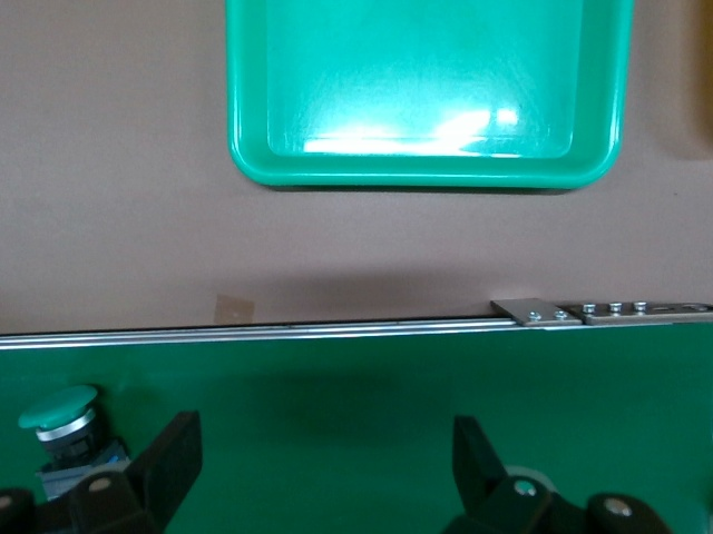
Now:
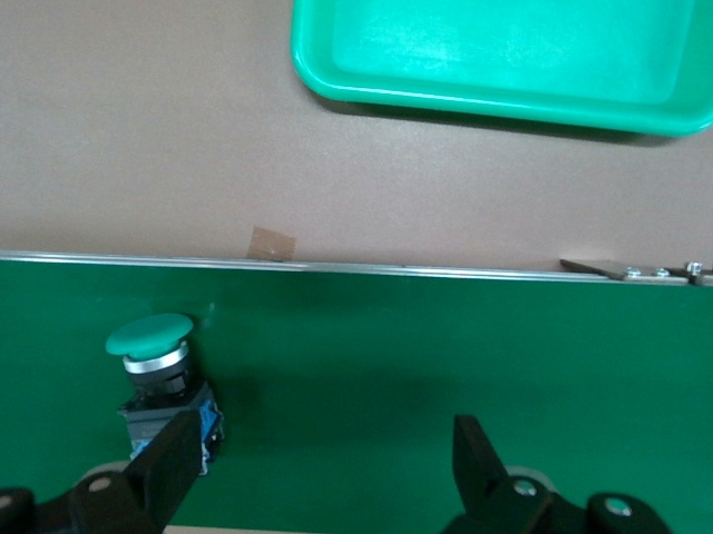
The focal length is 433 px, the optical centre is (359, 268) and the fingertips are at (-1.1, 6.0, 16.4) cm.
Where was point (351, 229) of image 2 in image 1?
[302, 290]
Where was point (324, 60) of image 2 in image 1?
[260, 152]
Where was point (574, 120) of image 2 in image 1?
[477, 184]
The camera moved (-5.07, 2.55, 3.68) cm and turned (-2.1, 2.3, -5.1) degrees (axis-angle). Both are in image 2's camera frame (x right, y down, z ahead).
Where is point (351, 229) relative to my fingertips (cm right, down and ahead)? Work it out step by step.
In image 1: (302, 290)
Lens distortion: small
Corrected for the turn = (302, 290) rotated by (2.1, -2.3, 5.1) degrees = (283, 268)
Parallax in x = 283 - 351 = -68 px
Pixels from centre = 283 - 359 = -76 px
Depth = (focal length * move right - pixels from centre * move ahead) / parallax = (433 * (-5.07) - (-76) * 3.68) / (-68) = (-2195.31 - (-279.68)) / (-68) = -1915.63 / (-68) = 28.2 cm
Right of the camera = (x - centre x) * depth / focal length = (351 - 359) * 28.2 / 433 = -0.5 cm
Down from the camera = (y - centre y) * depth / focal length = (229 - 268) * 28.2 / 433 = -2.5 cm
Offset = (right, down, depth) - fingertips = (-0.5, -2.5, 28.2) - (-1.1, 6.0, 16.4) = (0.6, -8.5, 11.8) cm
Between the fingers? no
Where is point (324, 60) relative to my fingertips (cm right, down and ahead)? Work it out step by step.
In image 1: (260, 152)
Lens distortion: small
Corrected for the turn = (260, 152) rotated by (2.1, -2.3, 5.1) degrees = (252, 124)
Parallax in x = 252 - 324 = -72 px
Pixels from centre = 252 - 359 = -107 px
Depth = (focal length * move right - pixels from centre * move ahead) / parallax = (433 * (-5.07) - (-107) * 3.68) / (-72) = (-2195.31 - (-393.76)) / (-72) = -1801.55 / (-72) = 25.0 cm
Right of the camera = (x - centre x) * depth / focal length = (324 - 359) * 25.0 / 433 = -2.0 cm
Down from the camera = (y - centre y) * depth / focal length = (60 - 268) * 25.0 / 433 = -12.0 cm
Offset = (right, down, depth) - fingertips = (-2.0, -12.0, 25.0) - (-1.1, 6.0, 16.4) = (-0.9, -18.0, 8.6) cm
Between the fingers? no
